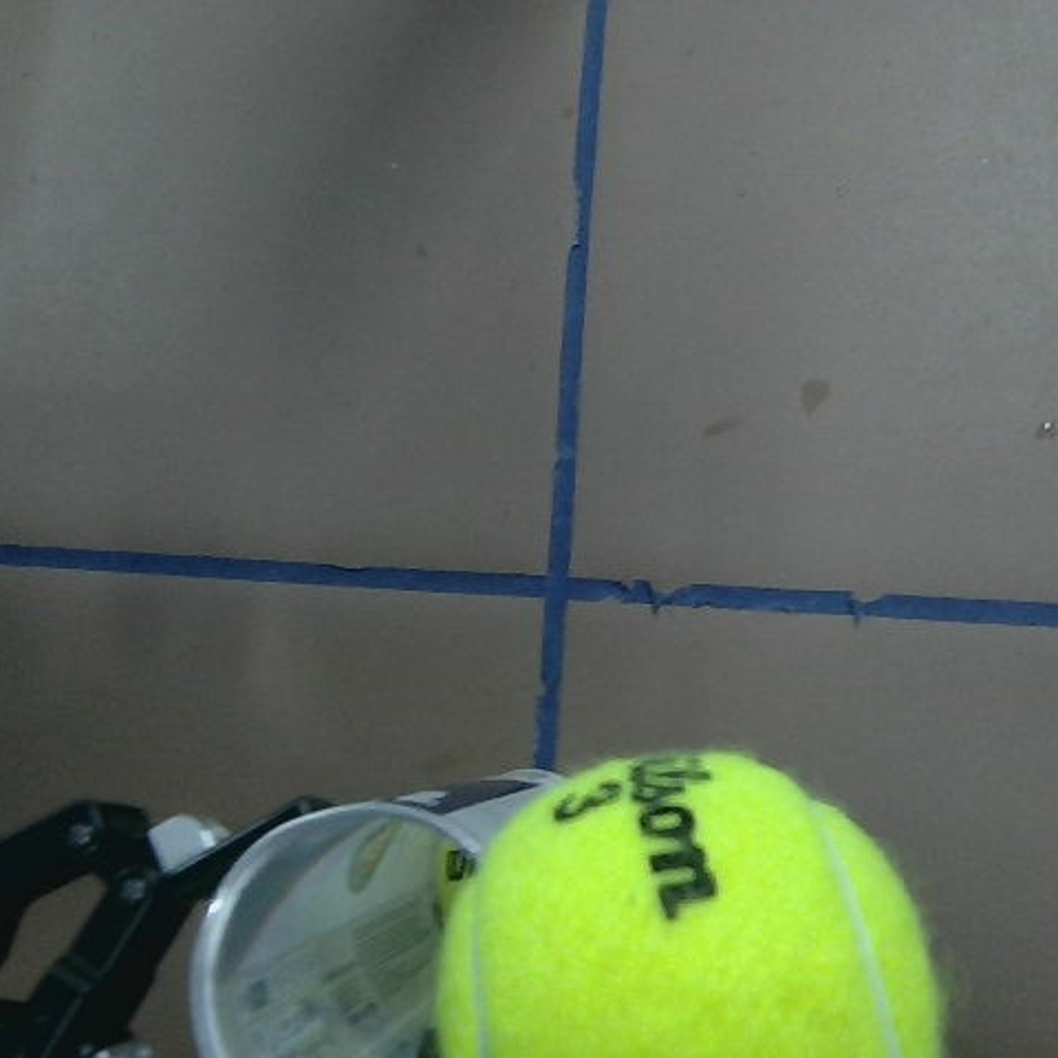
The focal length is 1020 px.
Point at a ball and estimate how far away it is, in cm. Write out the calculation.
Position in the image: (671, 904)
Opposite edges: (455, 904), (913, 904)
Apparent size = 913 - 455 = 458 px
Real size ≈ 6.5 cm
Distance = focal length · real size / apparent size = 1020 · 6.5 / 458 = 14.5 cm
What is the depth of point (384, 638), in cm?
45.7
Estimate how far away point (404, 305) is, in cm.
48.7
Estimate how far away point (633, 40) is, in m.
0.493
